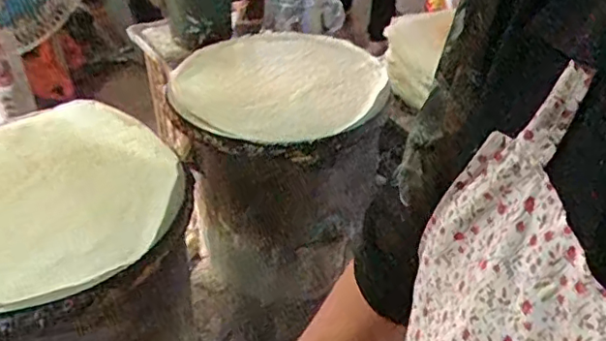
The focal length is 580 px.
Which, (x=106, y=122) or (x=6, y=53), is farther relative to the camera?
(x=6, y=53)

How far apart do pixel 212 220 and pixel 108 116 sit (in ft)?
0.989

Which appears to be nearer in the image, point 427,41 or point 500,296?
point 500,296

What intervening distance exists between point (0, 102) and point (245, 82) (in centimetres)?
58.1

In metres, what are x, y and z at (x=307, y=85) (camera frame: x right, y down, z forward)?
(0.008, -0.148, 1.008)

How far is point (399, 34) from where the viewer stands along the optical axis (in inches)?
47.93

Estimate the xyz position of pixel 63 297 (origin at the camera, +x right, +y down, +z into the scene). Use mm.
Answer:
(-265, 141, 640)

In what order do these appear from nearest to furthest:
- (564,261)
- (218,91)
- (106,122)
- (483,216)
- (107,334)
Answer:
1. (564,261)
2. (483,216)
3. (107,334)
4. (106,122)
5. (218,91)

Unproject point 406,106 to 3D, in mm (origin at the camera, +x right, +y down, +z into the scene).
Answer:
(216, -135, 1212)

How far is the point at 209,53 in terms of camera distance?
109.7 centimetres

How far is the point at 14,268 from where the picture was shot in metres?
0.672

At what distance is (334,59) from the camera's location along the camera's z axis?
109.7 centimetres

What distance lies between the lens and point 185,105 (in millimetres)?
942

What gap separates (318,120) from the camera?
91.5 centimetres

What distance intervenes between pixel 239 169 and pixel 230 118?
98 millimetres

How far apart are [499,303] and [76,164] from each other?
0.690 meters

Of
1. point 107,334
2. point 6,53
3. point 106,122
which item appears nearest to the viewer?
point 107,334

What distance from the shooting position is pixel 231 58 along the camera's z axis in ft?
3.518

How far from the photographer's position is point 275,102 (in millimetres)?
967

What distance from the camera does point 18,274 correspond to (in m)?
0.660

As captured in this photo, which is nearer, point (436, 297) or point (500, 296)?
point (500, 296)
